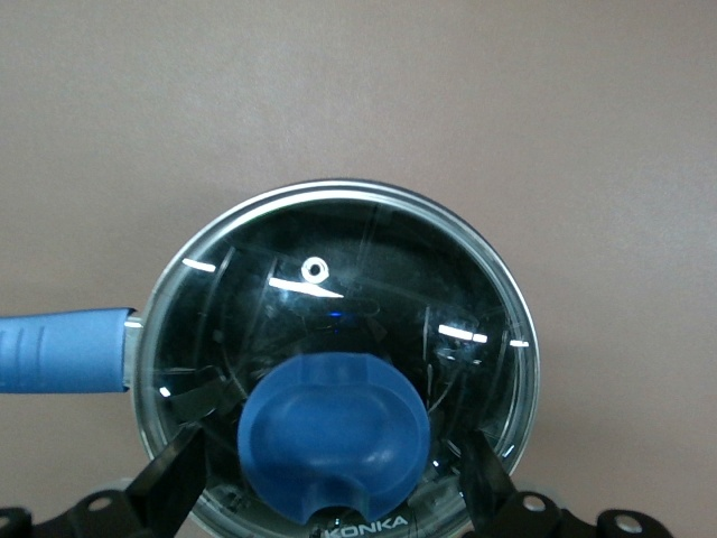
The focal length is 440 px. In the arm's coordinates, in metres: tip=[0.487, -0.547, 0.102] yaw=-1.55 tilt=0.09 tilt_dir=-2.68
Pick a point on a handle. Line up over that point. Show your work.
Handle: at (65, 352)
Where the gripper would land: (334, 438)
Gap right in the picture: about -0.107 m
Gap up in the picture: about 0.031 m
Picture right, in the arm's axes = (cos(yaw), sin(yaw)) = (cos(-1.55), sin(-1.55)) = (0.021, -1.000)
Picture up, in the arm's axes = (-sin(yaw), cos(yaw)) = (1.000, 0.021)
Move = gap right * picture right + gap up * picture up = -0.107 * (0.021, -1.000) + 0.031 * (1.000, 0.021) = (0.029, 0.108) m
New position = tip + move = (0.487, -0.547) + (0.029, 0.108) = (0.516, -0.439) m
Distance to move = sqrt(0.029^2 + 0.108^2) = 0.112 m
Lined up to begin with (within 0.02 m)? 0.112 >= 0.02, so no
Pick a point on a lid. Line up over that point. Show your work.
Lid: at (344, 268)
Where the gripper would land: (334, 438)
Gap right in the picture: about 0.005 m
Gap up in the picture: about 0.063 m
Picture right, in the arm's axes = (cos(yaw), sin(yaw)) = (cos(-1.55), sin(-1.55)) = (0.021, -1.000)
Picture up, in the arm's axes = (-sin(yaw), cos(yaw)) = (1.000, 0.021)
Move = gap right * picture right + gap up * picture up = 0.005 * (0.021, -1.000) + 0.063 * (1.000, 0.021) = (0.063, -0.004) m
New position = tip + move = (0.487, -0.547) + (0.063, -0.004) = (0.550, -0.551) m
Distance to move = sqrt(0.063^2 + (-0.004)^2) = 0.063 m
Lined up to begin with (within 0.02 m)? 0.063 >= 0.02, so no
